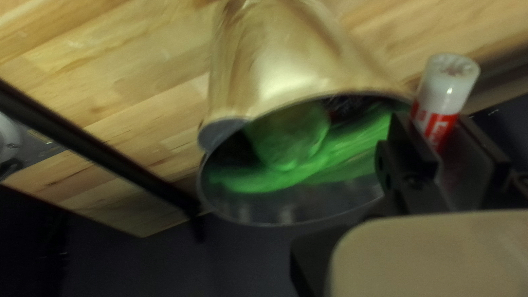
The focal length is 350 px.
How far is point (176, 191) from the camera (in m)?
0.556
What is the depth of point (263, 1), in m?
0.282
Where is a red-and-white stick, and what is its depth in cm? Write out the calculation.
Location: (452, 81)
Edges: (418, 87), (461, 109)
Size in pixels = sqrt((461 - 418)^2 + (109 - 87)^2) = 48 px
Real size ≈ 1.7 cm
Depth = focal length * real size / size in pixels = 350 * 1.7 / 48 = 12.4 cm
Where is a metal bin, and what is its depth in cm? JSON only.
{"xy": [278, 50], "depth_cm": 22.2}
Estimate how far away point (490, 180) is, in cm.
11.5
